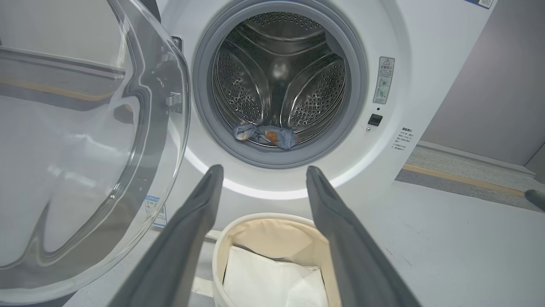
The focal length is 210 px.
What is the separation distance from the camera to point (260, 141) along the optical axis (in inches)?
21.33

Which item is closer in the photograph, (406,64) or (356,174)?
(406,64)

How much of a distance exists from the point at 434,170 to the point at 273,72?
1.078 meters

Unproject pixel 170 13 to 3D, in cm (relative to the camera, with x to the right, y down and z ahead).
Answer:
(-16.4, -21.9, 33.1)

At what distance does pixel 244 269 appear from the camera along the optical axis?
1.564 ft

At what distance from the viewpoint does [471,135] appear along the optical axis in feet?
3.934

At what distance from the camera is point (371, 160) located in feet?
1.417

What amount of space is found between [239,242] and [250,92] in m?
0.475

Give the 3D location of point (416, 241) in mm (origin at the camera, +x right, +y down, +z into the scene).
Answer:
(572, 368, 797)

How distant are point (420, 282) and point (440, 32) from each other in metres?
0.739

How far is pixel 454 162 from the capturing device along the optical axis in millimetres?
1200

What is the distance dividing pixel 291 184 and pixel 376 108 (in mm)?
251

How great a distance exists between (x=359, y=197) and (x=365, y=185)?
0.038 metres

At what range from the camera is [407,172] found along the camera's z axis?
118.2 cm

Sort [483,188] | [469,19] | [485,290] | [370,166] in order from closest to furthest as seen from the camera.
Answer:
[469,19]
[370,166]
[485,290]
[483,188]

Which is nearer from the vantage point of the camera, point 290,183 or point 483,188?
point 290,183

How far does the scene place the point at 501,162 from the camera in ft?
4.050

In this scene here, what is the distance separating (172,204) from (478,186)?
4.904 feet

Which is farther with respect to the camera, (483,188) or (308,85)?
(483,188)

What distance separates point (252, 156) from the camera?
0.493 metres

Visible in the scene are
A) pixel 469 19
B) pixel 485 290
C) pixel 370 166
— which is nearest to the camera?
pixel 469 19

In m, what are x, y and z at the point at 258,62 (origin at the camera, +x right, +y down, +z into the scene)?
(-0.040, -0.281, 0.681)

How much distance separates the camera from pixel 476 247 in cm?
82.0
